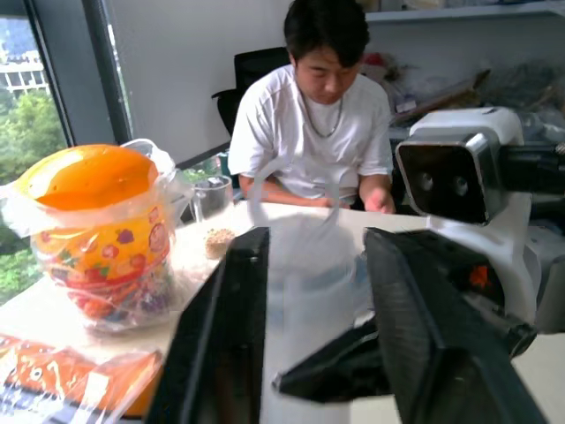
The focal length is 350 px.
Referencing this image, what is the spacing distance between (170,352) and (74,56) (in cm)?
110.5

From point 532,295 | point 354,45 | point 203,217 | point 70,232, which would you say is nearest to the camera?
point 532,295

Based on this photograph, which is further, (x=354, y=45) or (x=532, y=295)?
(x=354, y=45)

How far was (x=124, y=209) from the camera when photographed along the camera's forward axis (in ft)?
1.21

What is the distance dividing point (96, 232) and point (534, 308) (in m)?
0.36

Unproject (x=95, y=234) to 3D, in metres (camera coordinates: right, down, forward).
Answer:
(-0.191, 0.021, 0.354)

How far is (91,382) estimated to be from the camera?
0.27 meters

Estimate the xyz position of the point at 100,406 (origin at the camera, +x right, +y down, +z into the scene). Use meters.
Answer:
(-0.138, 0.146, 0.260)

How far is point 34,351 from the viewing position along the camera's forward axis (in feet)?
1.03

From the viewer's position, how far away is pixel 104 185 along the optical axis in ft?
1.18

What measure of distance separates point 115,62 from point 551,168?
1029mm

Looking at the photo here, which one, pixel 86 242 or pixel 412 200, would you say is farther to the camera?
pixel 86 242

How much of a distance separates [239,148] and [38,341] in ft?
2.57

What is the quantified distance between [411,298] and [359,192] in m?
1.00

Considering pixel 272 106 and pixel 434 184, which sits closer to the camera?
pixel 434 184

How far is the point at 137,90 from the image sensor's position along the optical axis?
3.207 feet

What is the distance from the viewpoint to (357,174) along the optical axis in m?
1.04

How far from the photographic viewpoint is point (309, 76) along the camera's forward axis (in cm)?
87.9

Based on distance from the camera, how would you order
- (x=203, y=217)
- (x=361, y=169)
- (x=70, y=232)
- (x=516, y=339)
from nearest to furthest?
(x=516, y=339), (x=70, y=232), (x=203, y=217), (x=361, y=169)

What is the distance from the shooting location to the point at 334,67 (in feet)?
2.80

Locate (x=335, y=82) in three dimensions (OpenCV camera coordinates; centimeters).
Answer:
(13.1, -33.0, 87.3)

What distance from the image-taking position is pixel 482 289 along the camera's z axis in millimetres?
141

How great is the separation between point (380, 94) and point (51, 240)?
0.88 m
